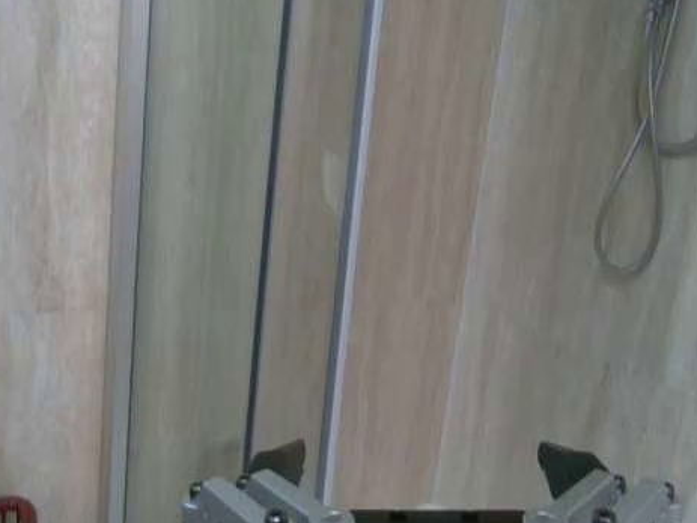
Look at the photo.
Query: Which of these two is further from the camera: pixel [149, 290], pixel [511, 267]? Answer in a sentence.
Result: For pixel [149, 290] versus pixel [511, 267], the deeper object is pixel [511, 267].
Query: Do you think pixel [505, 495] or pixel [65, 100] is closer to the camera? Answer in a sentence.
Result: For pixel [505, 495] versus pixel [65, 100], closer to the camera is pixel [65, 100].
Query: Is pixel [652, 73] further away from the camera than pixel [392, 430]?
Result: Nope
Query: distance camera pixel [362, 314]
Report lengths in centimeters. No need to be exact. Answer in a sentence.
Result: From where the picture was taken, pixel [362, 314] is about 111 centimeters away.
